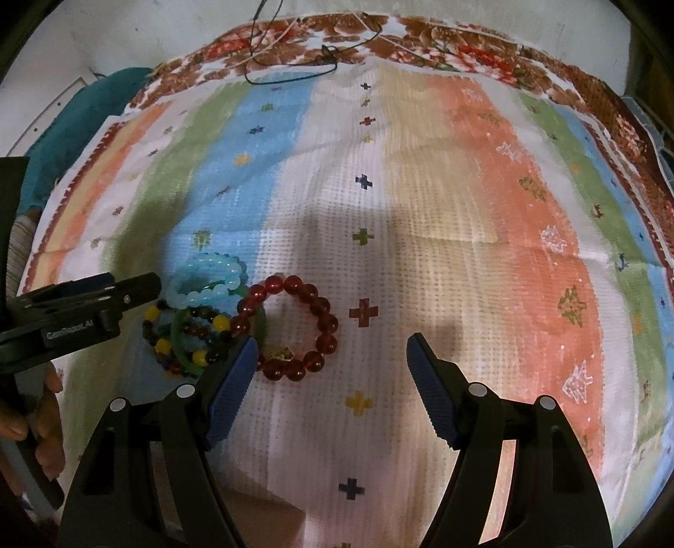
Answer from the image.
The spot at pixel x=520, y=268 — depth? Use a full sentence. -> The camera is separated from the spot at pixel x=520, y=268 by 17.1 cm.
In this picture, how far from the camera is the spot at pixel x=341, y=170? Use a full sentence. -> The scene depth at the spot at pixel x=341, y=170 is 22.1 cm.
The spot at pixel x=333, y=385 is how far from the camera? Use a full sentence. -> From the look of it, the spot at pixel x=333, y=385 is 14.8 cm from the camera.
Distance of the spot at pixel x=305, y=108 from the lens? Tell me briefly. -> The spot at pixel x=305, y=108 sits 29.3 cm from the camera.
